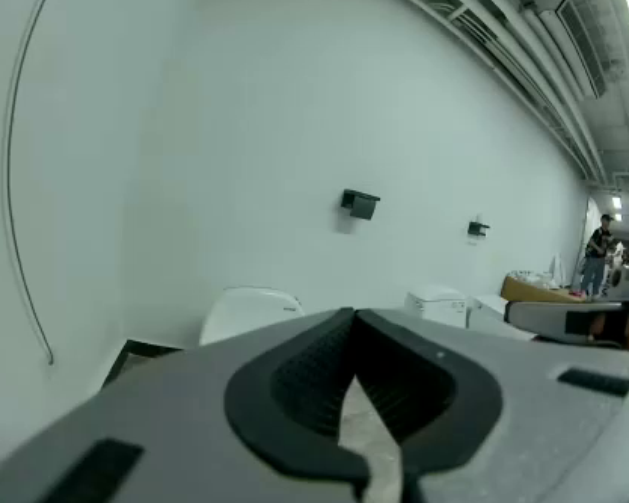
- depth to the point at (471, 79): 1184 mm
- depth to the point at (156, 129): 859 mm
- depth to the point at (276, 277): 1214 mm
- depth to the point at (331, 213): 1196 mm
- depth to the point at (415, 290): 1272 mm
